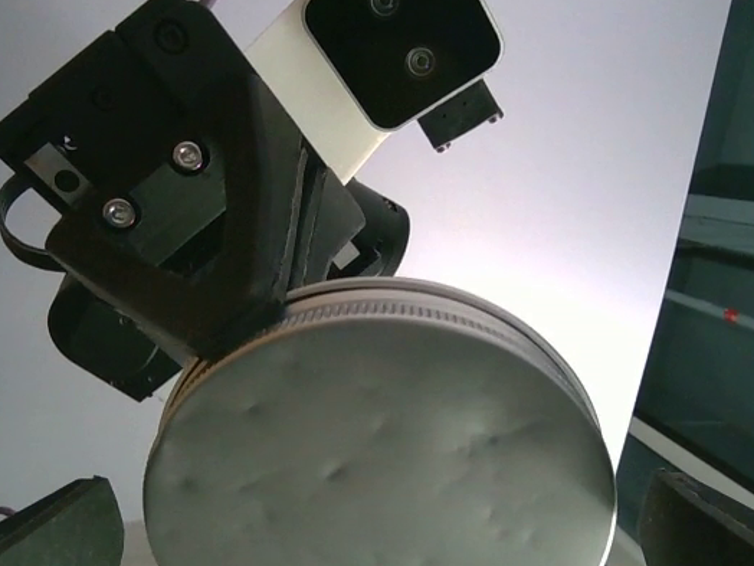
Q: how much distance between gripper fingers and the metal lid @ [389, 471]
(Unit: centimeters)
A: 0.8 centimeters
